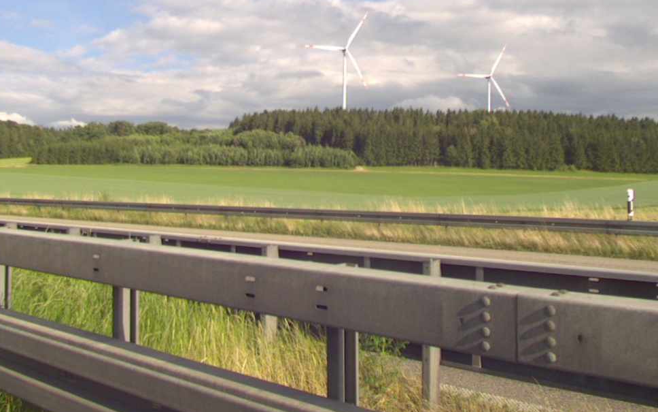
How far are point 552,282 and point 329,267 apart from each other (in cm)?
387

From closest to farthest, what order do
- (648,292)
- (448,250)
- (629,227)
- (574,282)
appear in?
(648,292)
(574,282)
(629,227)
(448,250)

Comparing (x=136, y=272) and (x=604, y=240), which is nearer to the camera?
(x=136, y=272)

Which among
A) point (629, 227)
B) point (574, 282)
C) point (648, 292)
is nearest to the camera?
point (648, 292)

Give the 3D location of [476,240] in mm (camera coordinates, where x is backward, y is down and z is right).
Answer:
(-16770, 782, 3524)

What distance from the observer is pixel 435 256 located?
14251 mm

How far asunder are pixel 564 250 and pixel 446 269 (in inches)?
170

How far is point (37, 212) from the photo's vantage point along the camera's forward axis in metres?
29.2

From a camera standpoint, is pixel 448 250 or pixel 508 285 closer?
pixel 508 285

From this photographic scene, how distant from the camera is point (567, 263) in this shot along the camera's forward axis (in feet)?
42.5

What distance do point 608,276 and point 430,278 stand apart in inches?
114

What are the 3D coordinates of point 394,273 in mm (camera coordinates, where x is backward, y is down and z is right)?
(-11871, 1106, 1105)

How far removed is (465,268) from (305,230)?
8147 millimetres

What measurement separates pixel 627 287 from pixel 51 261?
10.4m

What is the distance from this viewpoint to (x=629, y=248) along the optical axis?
1463 cm

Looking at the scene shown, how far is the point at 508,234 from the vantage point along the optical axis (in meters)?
16.4

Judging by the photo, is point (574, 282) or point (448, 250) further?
point (448, 250)

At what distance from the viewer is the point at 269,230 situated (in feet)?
67.5

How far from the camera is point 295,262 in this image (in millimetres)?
13348

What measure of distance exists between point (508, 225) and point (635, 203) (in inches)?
109

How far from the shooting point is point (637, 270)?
12121mm

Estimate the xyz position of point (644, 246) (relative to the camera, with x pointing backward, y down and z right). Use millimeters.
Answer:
(-14514, 786, 6436)

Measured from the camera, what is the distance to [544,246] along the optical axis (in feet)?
51.2
